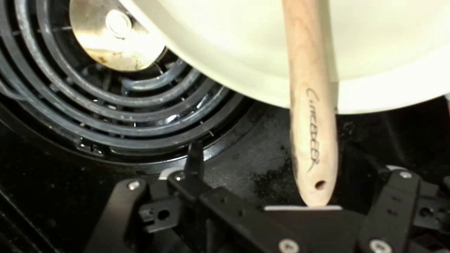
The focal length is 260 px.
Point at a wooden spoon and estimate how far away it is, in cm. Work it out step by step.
Location: (311, 123)
Edges: (290, 103), (335, 100)
Span in the image = √((335 − 290)² + (103 − 100)²) = 45 px
Actual span ≈ 2.2 cm
Distance from the camera = focal length × actual span ÷ span in the image = 260 × 2.2 ÷ 45 = 12.7 cm
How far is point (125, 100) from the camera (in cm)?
18.2
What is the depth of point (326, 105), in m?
0.124
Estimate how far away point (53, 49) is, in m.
0.166
